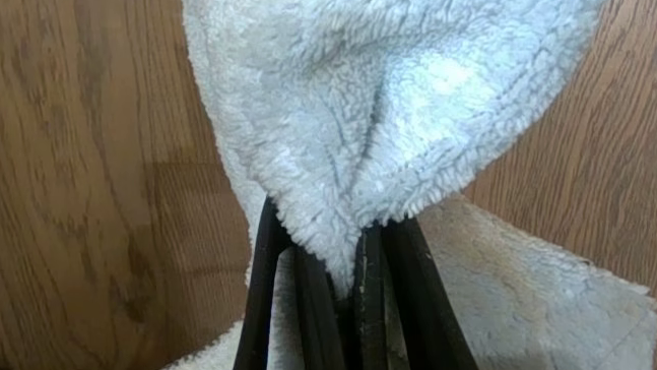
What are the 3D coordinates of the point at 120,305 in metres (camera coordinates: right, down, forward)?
(-0.171, 0.097, 0.512)

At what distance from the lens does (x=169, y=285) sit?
50.8 centimetres

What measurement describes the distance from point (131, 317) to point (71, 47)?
0.712 feet

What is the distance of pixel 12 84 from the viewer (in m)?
0.454

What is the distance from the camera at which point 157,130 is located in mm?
469

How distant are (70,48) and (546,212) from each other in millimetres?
369

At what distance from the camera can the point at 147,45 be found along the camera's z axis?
450mm

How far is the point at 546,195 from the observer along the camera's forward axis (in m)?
0.497

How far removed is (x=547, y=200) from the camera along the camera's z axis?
0.499 metres

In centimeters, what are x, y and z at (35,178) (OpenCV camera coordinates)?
(-22.4, -0.6, 47.7)

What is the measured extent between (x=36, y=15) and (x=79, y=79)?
0.051m

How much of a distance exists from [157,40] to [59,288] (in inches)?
8.50

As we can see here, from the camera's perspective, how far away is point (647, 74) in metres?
0.472

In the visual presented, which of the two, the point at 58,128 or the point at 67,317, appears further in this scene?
the point at 67,317

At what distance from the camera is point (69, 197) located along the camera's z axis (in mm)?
482

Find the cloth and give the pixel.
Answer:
(399,31)
